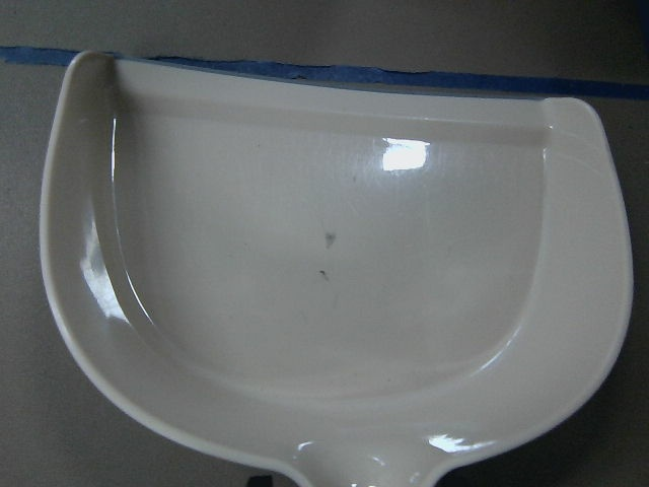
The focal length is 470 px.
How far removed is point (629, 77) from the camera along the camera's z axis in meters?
0.267

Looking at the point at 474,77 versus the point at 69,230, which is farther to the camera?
the point at 474,77

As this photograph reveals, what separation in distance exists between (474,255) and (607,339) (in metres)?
0.066

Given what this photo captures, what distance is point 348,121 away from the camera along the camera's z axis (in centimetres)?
23.2

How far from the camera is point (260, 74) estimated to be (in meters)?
0.238

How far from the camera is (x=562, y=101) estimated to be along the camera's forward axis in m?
0.244

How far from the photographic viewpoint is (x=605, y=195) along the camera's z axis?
23.1 centimetres

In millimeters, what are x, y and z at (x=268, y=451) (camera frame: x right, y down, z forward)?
(-20, 73, 167)

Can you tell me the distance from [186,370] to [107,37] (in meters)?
0.168

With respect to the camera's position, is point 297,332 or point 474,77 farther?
point 474,77

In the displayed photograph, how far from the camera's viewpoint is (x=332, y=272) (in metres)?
0.212

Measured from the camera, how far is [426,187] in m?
0.229

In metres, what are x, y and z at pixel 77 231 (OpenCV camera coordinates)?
(-0.106, -0.006, 0.201)

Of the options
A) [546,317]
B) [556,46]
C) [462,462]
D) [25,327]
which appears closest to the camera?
[462,462]

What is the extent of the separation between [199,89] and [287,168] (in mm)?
57

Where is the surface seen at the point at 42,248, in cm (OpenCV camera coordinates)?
(-11.7, 0.1, 19.5)

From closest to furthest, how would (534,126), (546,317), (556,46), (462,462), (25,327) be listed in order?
(462,462) → (25,327) → (546,317) → (534,126) → (556,46)

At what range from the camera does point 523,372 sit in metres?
0.203

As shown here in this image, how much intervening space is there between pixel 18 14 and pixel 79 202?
0.356ft

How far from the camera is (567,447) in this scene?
8.24 inches

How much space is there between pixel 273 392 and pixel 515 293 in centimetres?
12.0

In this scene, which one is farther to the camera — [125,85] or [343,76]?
[343,76]

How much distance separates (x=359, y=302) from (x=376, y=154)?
73 mm
